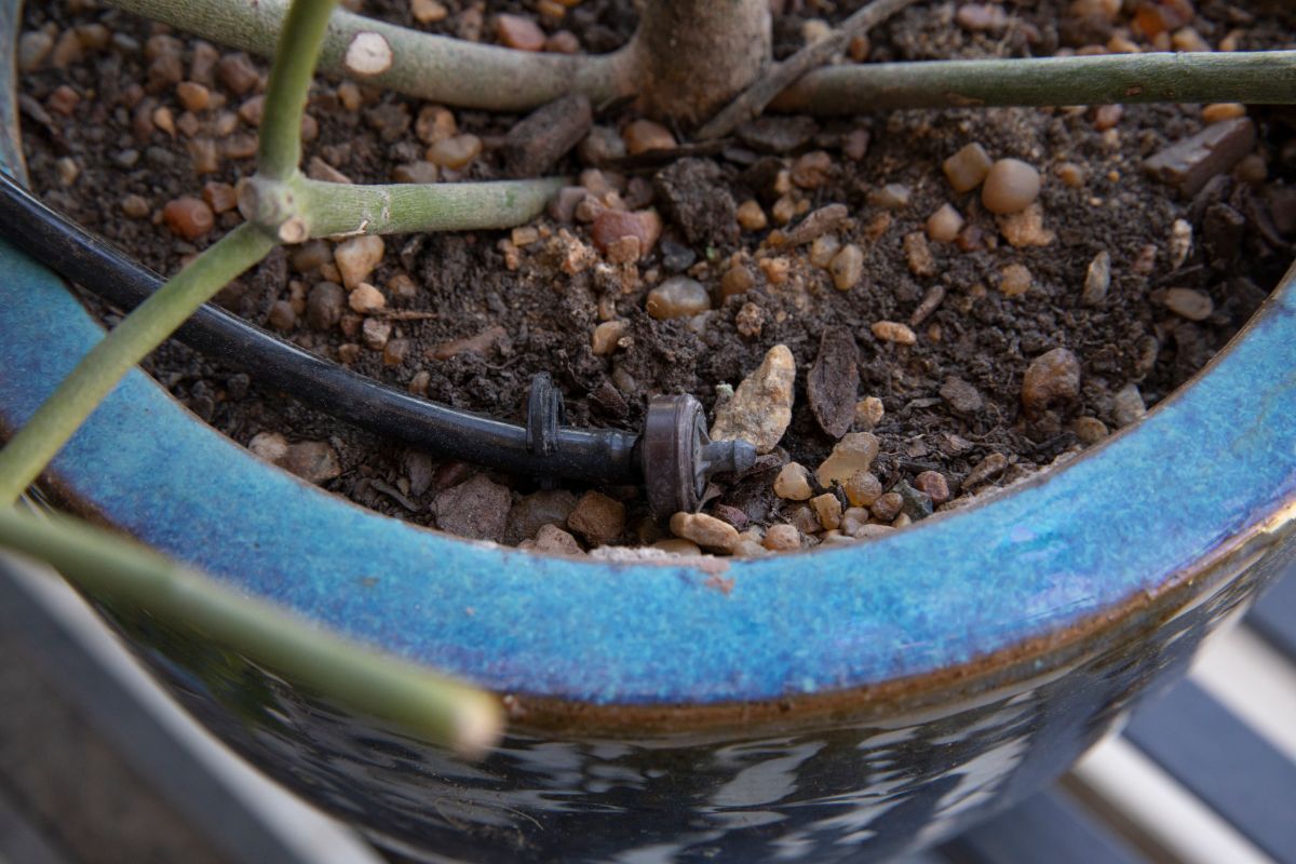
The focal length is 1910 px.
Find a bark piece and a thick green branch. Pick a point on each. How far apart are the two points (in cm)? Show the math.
Bark piece: at (835, 381), depth ~ 26.4 cm
Thick green branch: at (417, 206), depth ~ 25.4 cm
Difference across the image ~ 6.1 cm
Depth difference = 26.4 - 25.4 = 1.0 cm
Total distance = sqrt(difference across the image**2 + depth difference**2) = sqrt(6.1**2 + 1.0**2) = 6.2 cm
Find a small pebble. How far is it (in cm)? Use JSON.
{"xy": [759, 403], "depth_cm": 25.9}
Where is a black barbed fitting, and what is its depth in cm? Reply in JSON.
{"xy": [683, 455], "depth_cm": 23.9}
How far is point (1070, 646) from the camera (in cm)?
21.5
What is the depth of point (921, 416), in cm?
26.4
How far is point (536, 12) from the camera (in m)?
0.31
